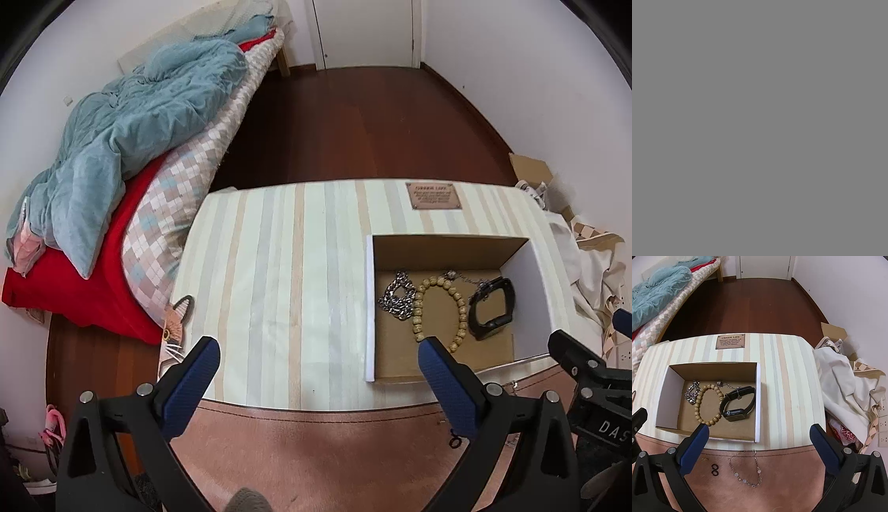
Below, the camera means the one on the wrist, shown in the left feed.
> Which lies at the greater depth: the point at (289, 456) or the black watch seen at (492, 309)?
The black watch seen at (492, 309).
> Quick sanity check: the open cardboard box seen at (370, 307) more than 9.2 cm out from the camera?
Yes.
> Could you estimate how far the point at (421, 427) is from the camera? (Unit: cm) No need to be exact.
18 cm.
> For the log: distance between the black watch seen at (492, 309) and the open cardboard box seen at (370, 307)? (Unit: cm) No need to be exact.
16 cm.
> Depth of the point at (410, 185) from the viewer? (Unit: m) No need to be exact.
0.31 m.
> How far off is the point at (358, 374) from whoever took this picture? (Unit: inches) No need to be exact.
9 in.
